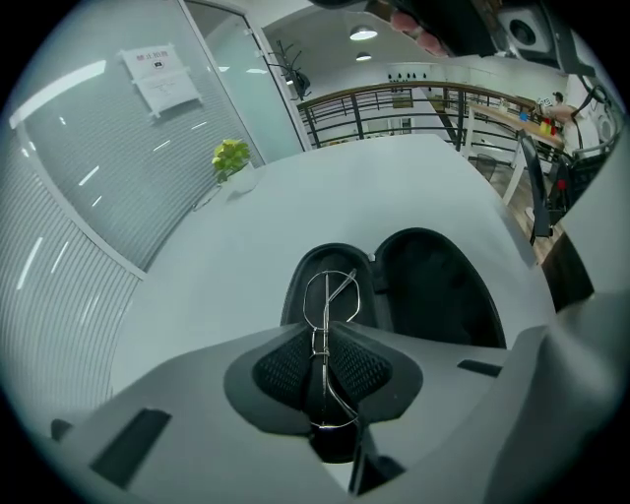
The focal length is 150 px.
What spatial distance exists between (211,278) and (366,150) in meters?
0.441

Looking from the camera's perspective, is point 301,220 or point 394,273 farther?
point 301,220

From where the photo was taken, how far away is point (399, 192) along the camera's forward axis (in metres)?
0.194

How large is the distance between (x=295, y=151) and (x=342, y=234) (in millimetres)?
1910

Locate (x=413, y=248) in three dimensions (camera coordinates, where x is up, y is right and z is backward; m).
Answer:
(0.002, 0.081, -0.110)

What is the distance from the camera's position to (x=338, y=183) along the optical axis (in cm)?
25.8

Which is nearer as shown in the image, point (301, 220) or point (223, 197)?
point (301, 220)

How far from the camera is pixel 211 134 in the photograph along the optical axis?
0.606 m

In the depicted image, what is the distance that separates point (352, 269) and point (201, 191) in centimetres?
85.1

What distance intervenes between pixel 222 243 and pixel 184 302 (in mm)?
131

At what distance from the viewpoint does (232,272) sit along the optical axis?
0.670 ft

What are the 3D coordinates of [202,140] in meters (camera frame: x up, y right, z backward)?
(0.598, -0.611, -0.570)

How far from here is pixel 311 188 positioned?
27.8 cm

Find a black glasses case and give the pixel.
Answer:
(433, 285)

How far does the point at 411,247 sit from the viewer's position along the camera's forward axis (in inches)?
4.38

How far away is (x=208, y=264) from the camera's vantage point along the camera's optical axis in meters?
0.242

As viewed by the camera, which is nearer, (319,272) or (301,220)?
(319,272)

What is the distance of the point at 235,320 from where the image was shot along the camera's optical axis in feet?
0.501
